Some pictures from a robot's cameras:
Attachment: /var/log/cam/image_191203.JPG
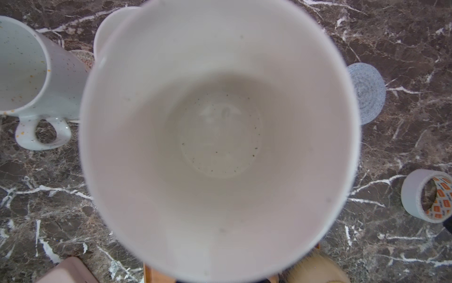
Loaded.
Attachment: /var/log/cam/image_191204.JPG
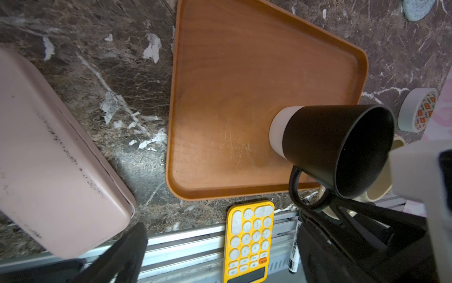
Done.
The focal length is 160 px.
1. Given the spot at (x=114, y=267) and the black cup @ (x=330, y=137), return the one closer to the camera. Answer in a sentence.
The spot at (x=114, y=267) is nearer the lens.
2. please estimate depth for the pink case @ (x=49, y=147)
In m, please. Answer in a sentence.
Its depth is about 0.120 m.
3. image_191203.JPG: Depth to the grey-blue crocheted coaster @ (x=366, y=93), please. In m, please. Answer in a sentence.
It's roughly 0.298 m from the lens.
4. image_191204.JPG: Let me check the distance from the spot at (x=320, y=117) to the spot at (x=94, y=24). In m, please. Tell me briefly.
Around 0.224 m, point to point.
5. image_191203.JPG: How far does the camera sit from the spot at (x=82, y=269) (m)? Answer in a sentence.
It's 0.252 m away.
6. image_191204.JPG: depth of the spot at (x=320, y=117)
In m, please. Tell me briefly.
About 0.161 m from the camera.
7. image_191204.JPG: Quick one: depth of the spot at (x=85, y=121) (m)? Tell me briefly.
0.150 m from the camera.
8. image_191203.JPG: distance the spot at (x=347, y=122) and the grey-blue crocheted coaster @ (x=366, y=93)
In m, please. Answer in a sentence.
It comes to 0.355 m.
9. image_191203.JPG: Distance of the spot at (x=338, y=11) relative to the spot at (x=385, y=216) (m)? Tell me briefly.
approx 0.382 m
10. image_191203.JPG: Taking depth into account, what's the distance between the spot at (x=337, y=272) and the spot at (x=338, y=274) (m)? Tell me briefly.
Somewhere around 0.003 m.
